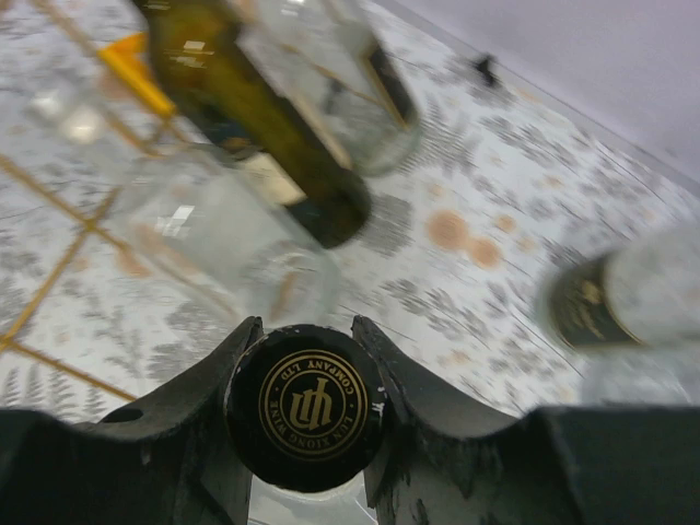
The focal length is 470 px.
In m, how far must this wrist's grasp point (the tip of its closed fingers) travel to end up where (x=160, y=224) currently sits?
0.17

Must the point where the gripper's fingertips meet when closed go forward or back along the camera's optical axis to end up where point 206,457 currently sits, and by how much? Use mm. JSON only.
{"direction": "back", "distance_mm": 74}

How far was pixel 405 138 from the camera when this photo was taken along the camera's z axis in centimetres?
40.8

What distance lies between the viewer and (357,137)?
41.0 centimetres

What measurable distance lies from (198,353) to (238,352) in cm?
31.9

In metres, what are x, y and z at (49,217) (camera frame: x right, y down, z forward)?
(-0.278, -0.042, 0.414)

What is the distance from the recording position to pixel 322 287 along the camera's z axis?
0.43 meters

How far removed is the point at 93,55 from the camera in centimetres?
46.1

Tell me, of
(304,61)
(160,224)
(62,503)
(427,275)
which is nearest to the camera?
(62,503)

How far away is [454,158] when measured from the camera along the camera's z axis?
0.48 metres

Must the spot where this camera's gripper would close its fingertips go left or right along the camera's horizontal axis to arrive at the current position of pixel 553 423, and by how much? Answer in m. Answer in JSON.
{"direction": "right", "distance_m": 0.029}

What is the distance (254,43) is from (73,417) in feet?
1.08

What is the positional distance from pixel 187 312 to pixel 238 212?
14.8cm

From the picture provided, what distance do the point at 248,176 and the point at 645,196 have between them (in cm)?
40.5

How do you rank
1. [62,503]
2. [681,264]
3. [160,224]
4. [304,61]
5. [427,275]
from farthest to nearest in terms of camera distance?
[427,275] > [304,61] > [681,264] > [160,224] > [62,503]

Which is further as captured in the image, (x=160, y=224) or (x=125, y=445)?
(x=160, y=224)

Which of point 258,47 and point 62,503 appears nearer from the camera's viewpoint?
point 62,503

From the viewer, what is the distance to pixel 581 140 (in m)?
0.51

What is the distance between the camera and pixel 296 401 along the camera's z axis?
9.0 cm

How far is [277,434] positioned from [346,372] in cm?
1.8

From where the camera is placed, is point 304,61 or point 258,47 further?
point 304,61

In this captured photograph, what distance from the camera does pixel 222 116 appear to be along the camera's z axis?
0.30 metres

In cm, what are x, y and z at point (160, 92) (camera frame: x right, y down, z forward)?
(-12.4, -11.1, 30.0)

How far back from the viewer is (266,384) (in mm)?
90

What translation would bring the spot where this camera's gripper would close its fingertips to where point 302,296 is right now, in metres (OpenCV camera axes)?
(-0.029, 0.010, 0.267)

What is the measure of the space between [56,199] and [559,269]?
0.48m

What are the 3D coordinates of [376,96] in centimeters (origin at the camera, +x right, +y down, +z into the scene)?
(2.0, -12.9, 37.1)
